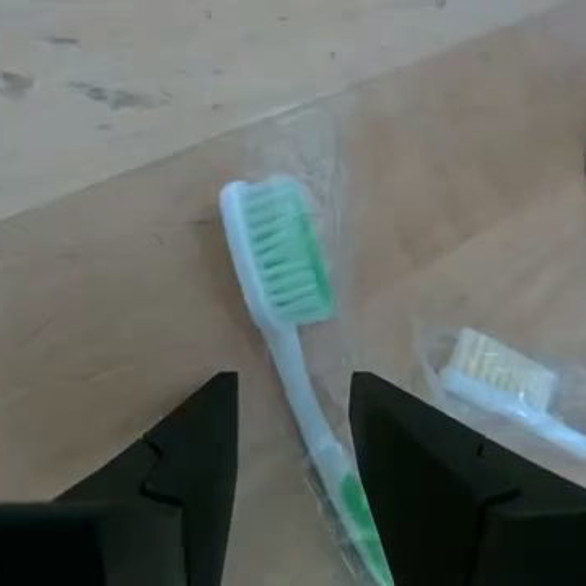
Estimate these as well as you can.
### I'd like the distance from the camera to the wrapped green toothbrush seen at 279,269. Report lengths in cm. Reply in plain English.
The wrapped green toothbrush seen at 279,269 is at a depth of 10.1 cm.

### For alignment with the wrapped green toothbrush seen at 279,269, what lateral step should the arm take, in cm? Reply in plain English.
The side-to-side move that centers the gripper on the wrapped green toothbrush seen at 279,269 is 0.3 cm left.

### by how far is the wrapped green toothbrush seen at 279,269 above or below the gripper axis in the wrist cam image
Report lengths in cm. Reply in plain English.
In the tool frame, the up-or-down offset from the tool line to the wrapped green toothbrush seen at 279,269 is 2.6 cm up.

